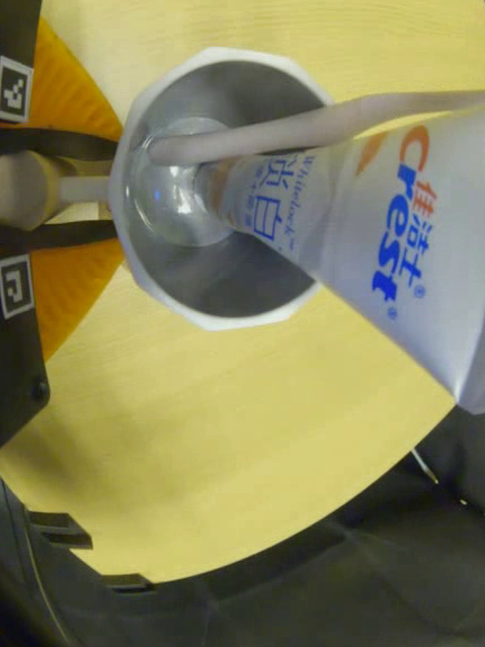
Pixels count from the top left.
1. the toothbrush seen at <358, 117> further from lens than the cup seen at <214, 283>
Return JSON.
{"value": false}
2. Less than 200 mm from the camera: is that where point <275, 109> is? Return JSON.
{"value": true}
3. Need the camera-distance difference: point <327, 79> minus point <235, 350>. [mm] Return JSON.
{"value_mm": -79}
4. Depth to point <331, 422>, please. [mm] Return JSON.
{"value_mm": 385}
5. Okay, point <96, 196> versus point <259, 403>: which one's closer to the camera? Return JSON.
{"value": "point <96, 196>"}
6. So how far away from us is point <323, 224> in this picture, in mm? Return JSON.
{"value_mm": 70}
